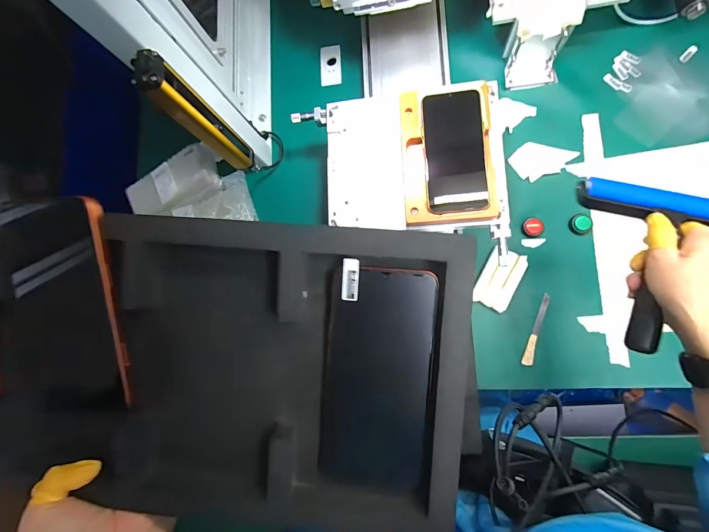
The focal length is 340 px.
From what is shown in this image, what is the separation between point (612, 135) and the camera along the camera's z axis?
1.744ft

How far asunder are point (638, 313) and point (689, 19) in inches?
18.31

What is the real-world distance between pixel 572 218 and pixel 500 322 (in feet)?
0.638

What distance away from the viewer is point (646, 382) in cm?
47.4

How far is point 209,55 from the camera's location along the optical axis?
49.3 cm

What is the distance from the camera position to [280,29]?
2.065ft

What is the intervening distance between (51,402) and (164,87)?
0.288 meters

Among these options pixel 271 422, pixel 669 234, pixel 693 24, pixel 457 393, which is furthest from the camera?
pixel 693 24

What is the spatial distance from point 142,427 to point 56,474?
7.0 cm

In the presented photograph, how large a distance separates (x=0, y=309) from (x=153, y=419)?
0.477 feet

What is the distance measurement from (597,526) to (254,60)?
29.79 inches

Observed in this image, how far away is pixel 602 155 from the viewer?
532mm

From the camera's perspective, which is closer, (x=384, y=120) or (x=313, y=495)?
(x=313, y=495)

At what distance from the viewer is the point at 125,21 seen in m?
0.310

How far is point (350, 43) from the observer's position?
24.10 inches

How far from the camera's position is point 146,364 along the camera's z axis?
0.255 m

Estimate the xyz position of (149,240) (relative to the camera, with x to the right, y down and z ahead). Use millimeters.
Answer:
(-149, -18, 249)

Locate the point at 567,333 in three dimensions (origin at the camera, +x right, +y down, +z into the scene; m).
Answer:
(0.320, 0.101, 0.514)

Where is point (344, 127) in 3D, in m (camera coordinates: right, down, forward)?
(-0.014, -0.198, 0.491)

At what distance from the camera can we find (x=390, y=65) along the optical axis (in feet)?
1.707

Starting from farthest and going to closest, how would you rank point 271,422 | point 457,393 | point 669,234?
1. point 669,234
2. point 271,422
3. point 457,393

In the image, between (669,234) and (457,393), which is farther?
(669,234)

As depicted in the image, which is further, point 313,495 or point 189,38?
point 189,38
